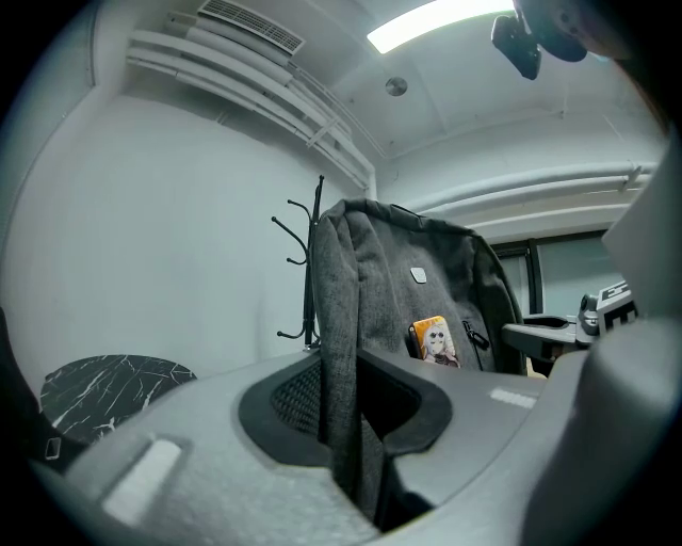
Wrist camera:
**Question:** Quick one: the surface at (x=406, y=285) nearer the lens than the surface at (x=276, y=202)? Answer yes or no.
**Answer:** Yes

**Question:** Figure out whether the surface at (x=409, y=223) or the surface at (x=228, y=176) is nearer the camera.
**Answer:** Going with the surface at (x=409, y=223).

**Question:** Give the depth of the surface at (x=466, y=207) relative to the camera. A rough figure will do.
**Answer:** Maybe 112 cm.

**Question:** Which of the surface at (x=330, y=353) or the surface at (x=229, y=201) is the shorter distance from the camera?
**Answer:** I'd say the surface at (x=330, y=353).

